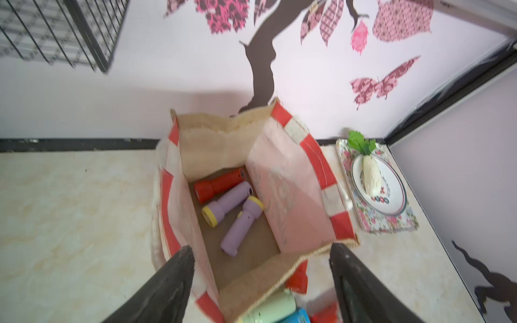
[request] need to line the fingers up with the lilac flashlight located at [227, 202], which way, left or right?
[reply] Left!
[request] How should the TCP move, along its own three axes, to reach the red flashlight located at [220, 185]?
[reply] The gripper should go 9.2 cm left, 15.7 cm down and 27.9 cm forward.
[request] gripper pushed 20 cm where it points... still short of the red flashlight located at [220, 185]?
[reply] Yes
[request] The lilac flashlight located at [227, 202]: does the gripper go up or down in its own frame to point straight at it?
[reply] You'd move down.
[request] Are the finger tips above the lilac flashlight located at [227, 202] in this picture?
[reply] No.
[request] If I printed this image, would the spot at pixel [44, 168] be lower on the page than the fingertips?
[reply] No.
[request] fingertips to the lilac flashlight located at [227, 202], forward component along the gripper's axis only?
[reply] Around 24.9 cm forward.
